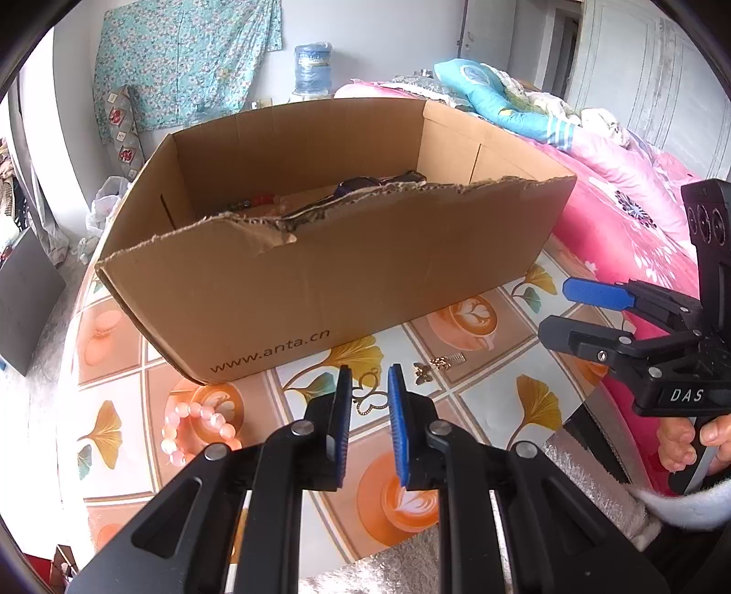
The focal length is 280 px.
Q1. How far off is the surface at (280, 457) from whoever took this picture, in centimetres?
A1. roughly 6.4 centimetres

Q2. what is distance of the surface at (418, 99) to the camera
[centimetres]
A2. roughly 26.4 centimetres

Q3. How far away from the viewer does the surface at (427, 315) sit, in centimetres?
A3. roughly 20.2 centimetres

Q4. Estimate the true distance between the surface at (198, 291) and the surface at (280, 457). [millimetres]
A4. roughly 73 millimetres

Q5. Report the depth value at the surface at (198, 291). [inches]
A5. roughly 3.9 inches

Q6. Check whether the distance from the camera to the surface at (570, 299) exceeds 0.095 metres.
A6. yes

